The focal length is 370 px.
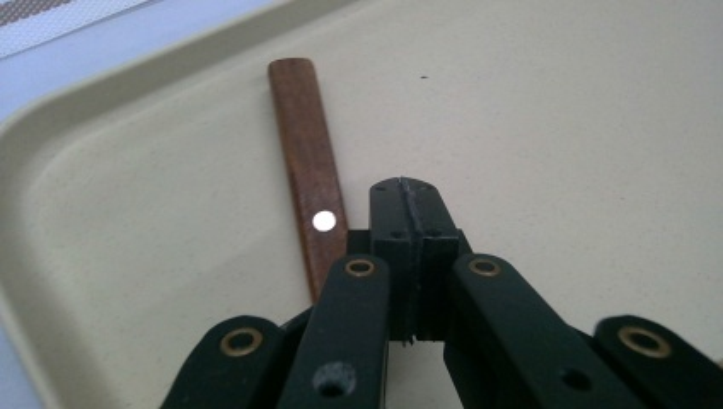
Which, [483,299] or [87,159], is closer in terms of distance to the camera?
[483,299]

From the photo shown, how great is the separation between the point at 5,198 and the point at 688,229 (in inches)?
8.77

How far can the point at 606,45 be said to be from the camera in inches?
6.91

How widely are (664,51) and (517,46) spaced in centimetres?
8.0

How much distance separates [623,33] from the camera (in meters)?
0.181

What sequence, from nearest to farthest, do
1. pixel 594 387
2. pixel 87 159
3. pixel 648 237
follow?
pixel 594 387 → pixel 87 159 → pixel 648 237

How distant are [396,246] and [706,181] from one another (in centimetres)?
15.2

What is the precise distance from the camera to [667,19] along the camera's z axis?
7.54 inches

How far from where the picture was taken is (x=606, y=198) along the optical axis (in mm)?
138

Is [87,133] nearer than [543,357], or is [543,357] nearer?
[543,357]

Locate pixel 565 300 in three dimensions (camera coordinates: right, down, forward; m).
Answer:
(0.065, 0.031, 0.118)

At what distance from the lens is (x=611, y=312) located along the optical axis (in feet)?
0.391

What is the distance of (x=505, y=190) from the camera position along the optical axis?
0.435 ft

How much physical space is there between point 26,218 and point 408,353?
11.3cm

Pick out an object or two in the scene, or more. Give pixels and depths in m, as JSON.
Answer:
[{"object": "brown wooden handle", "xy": [309, 171], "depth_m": 0.115}]

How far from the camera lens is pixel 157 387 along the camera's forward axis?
0.093 meters

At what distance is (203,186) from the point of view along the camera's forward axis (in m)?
0.116

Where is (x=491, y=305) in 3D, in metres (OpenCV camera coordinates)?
(0.021, 0.017, 0.061)
